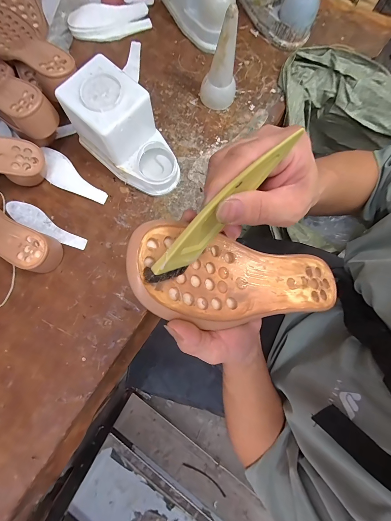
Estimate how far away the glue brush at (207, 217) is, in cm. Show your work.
Opposite edges: (300, 128), (156, 282)
True size parallel to the image plane ≈ 14.8 cm
Size in the image = √((300 - 156)² + (282 - 128)²) = 211 px
Focal length ≈ 240 px
Distance from the camera = focal length × true size / size in the image = 240 × 14.8 / 211 = 16.8 cm
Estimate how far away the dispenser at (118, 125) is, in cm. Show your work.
Opposite edges: (71, 75), (178, 182)
True size parallel to the image plane ≈ 25.6 cm
Size in the image = √((178 - 71)² + (182 - 75)²) = 151 px
Distance from the camera = focal length × true size / size in the image = 240 × 25.6 / 151 = 40.7 cm
